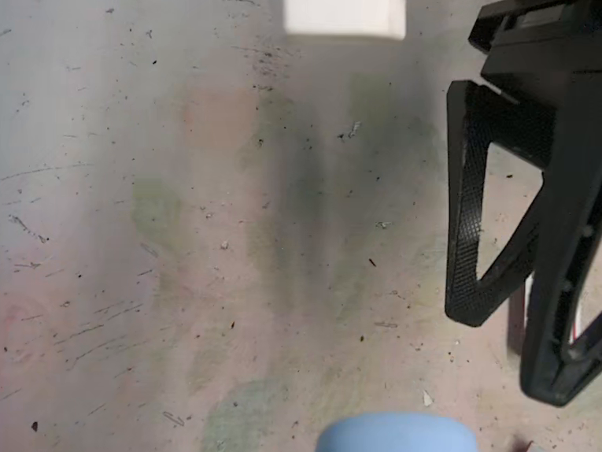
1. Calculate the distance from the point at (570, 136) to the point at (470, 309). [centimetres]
roughly 7.5 centimeters
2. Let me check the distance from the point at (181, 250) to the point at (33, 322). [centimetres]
roughly 8.3 centimeters
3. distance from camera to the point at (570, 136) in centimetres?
roughly 11.9 centimeters
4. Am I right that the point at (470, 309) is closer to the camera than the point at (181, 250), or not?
yes
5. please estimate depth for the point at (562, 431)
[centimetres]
roughly 26.3 centimeters
